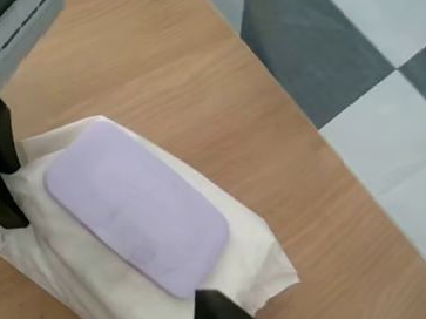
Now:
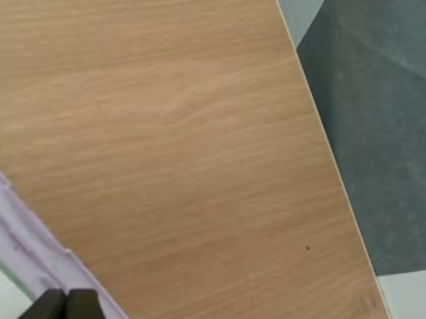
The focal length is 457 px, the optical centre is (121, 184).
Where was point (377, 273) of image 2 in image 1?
[318, 128]
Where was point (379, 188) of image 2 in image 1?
[302, 85]
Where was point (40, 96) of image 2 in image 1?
[127, 91]
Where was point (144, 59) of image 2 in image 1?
[165, 61]
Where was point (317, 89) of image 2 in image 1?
[255, 49]
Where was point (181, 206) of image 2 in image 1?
[207, 121]
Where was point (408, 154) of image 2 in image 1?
[308, 63]
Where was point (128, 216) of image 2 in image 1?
[185, 131]
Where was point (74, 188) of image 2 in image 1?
[157, 125]
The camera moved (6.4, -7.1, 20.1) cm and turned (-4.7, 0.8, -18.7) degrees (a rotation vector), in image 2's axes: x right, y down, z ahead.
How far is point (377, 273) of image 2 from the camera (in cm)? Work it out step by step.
Same point in image 1: (318, 128)
Lens distortion: small
With the camera's turn undone = (318, 128) rotated by (4.7, -0.8, 18.7) degrees = (326, 156)
Disparity in y = 156 − 273 = -117 px
Pixels from centre = 156 − 184 = -28 px
Depth = (focal length × move down − pixels from centre × move ahead) / disparity = (457 × (-7.1) − (-28) × 20.1) / (-117) = (-3244.7 − (-562.8)) / (-117) = -2681.9 / (-117) = 22.9 cm
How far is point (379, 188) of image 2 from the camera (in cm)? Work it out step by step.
Same point in image 1: (302, 85)
Lens distortion: small
With the camera's turn undone = (302, 85) rotated by (4.7, -0.8, 18.7) degrees = (326, 110)
Disparity in y = 110 − 188 = -78 px
Pixels from centre = 110 − 184 = -74 px
Depth = (focal length × move down − pixels from centre × move ahead) / disparity = (457 × (-7.1) − (-74) × 20.1) / (-78) = (-3244.7 − (-1487.4)) / (-78) = -1757.3 / (-78) = 22.5 cm
